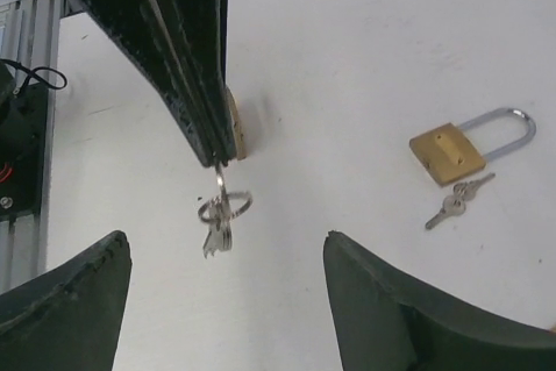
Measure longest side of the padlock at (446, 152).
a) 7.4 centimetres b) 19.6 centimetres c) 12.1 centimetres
c)
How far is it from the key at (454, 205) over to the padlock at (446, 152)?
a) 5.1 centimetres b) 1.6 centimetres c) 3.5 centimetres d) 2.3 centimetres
a)
